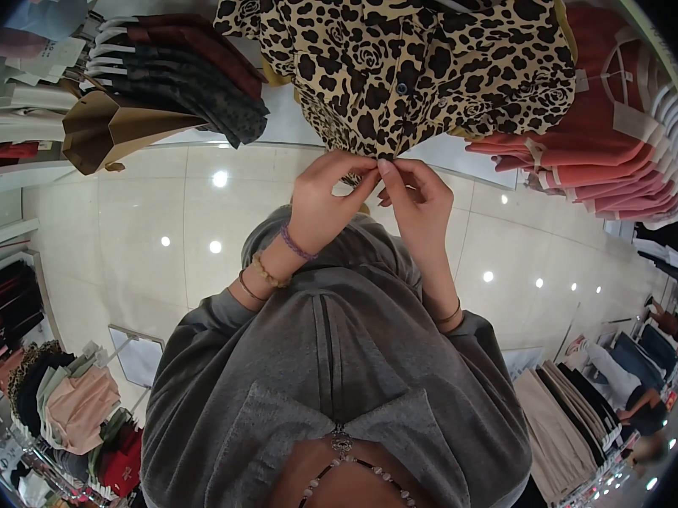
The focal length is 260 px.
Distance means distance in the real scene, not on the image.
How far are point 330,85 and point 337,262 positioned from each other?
231 millimetres

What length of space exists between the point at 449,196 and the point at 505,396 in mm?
223

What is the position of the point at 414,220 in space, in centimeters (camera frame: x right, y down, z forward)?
(7.5, -3.3, 24.9)

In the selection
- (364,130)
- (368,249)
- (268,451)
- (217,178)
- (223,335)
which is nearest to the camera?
(268,451)

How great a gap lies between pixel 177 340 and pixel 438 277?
32.5 cm

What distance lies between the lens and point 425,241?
258mm

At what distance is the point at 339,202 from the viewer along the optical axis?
0.259m

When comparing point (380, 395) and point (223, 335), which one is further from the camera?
point (223, 335)

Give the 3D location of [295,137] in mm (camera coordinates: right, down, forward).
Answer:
(-216, -590, 1207)

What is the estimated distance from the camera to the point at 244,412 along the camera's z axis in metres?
0.138

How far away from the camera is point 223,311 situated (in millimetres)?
308

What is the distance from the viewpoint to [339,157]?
24.3cm

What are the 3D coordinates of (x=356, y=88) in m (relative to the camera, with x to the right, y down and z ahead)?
(0.020, -0.172, 0.231)

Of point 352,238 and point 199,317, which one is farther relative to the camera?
point 352,238

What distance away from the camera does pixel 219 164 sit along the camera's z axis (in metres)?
1.322

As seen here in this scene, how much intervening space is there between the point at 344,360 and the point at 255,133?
0.937 metres

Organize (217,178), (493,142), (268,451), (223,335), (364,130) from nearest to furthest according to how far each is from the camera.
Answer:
(268,451)
(364,130)
(223,335)
(493,142)
(217,178)

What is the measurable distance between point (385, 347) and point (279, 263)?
15.0 centimetres

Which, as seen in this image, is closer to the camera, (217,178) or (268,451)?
(268,451)

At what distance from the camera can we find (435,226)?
24.6 cm

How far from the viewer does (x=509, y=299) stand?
6.646 feet

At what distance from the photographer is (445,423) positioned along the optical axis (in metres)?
0.162

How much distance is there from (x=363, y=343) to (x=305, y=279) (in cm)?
14.3
